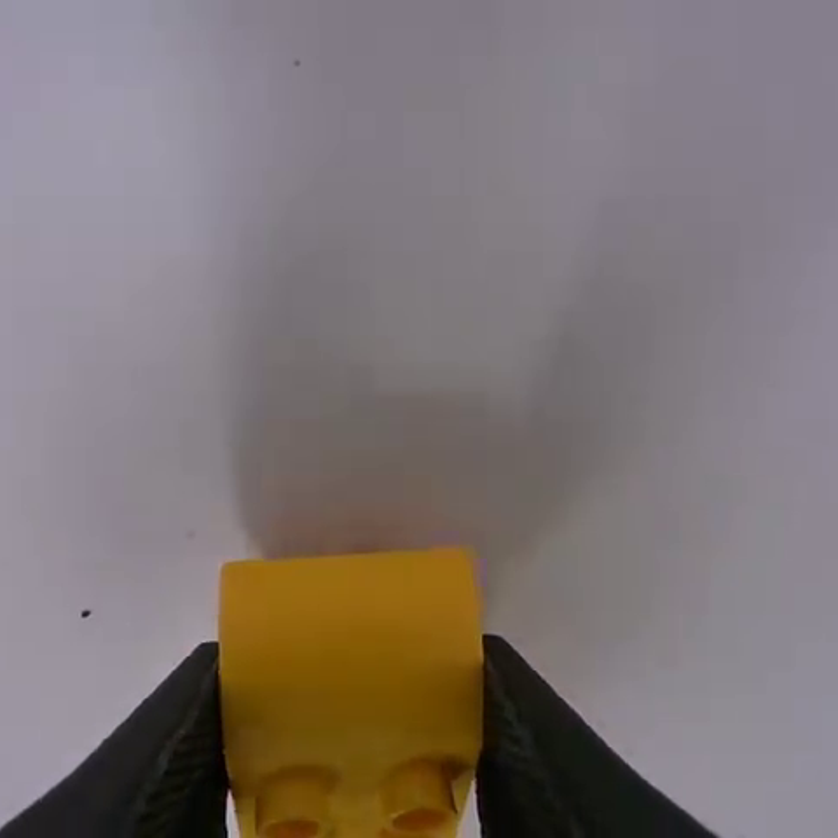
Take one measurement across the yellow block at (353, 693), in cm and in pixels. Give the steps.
True span ~ 3.0 cm
Edge pixels: (222, 693), (480, 693)
Span in the image = 480 - 222 = 258 px
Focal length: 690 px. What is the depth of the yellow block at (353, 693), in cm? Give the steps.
Distance from the camera = focal length * true span / span in the image = 690 * 3.0 / 258 = 8.0 cm
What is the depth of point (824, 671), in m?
0.111
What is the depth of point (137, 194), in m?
0.080
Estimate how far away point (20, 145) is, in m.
0.077
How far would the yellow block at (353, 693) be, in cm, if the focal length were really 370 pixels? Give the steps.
Distance from the camera = focal length * true span / span in the image = 370 * 3.0 / 258 = 4.3 cm
